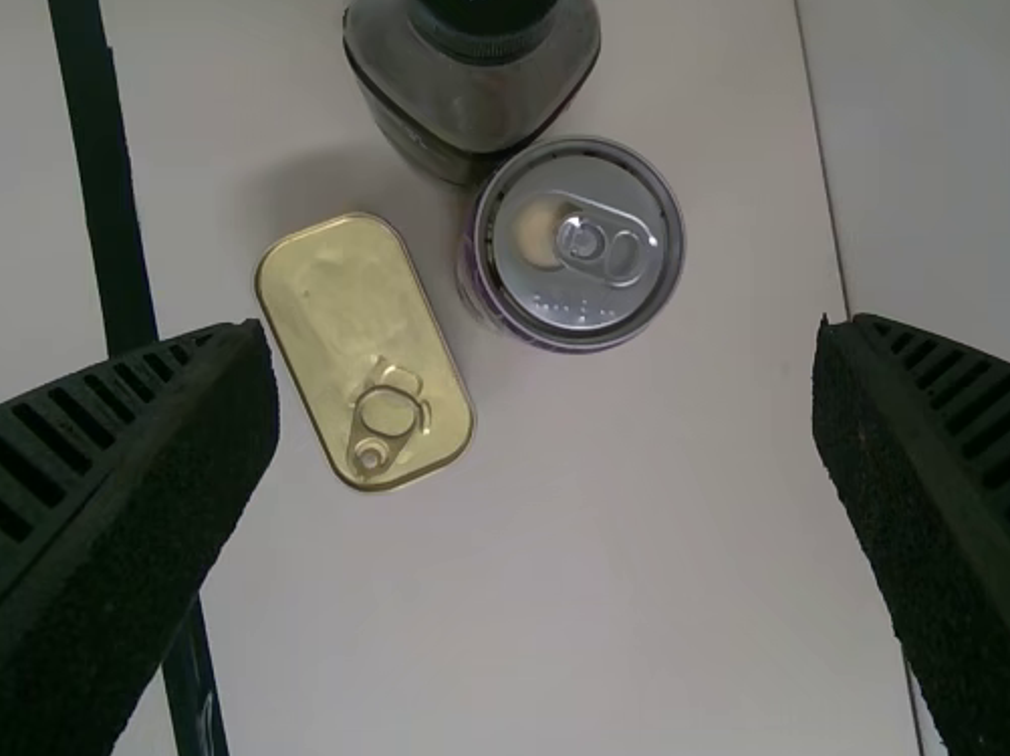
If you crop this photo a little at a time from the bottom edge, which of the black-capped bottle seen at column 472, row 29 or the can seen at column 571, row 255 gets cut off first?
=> the can
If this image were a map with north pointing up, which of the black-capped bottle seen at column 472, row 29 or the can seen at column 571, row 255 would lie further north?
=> the black-capped bottle
